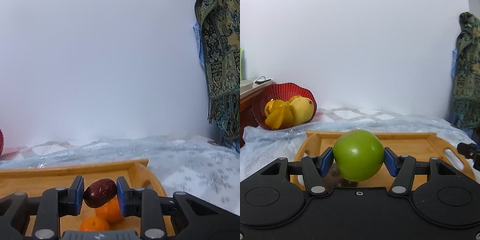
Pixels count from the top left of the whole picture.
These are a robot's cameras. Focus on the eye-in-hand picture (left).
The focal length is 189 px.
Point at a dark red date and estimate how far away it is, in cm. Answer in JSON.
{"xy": [99, 192], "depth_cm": 12.8}
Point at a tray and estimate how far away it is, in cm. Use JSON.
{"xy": [31, 180], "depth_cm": 36.3}
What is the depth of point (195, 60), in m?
0.581
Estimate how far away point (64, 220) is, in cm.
24.9
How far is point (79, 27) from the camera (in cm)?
55.9
